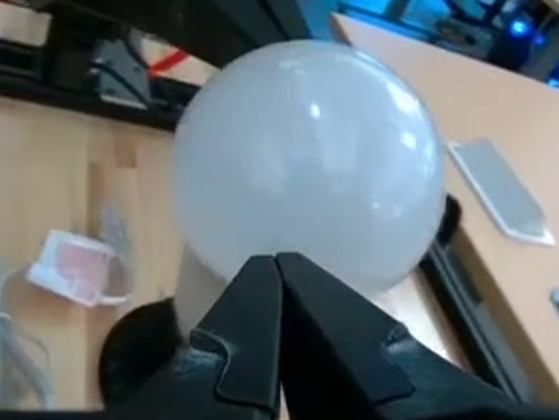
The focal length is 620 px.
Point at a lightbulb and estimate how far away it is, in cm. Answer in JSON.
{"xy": [307, 161], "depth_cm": 12.0}
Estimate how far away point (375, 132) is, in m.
0.124
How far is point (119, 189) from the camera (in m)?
0.538
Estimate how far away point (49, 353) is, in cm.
39.2
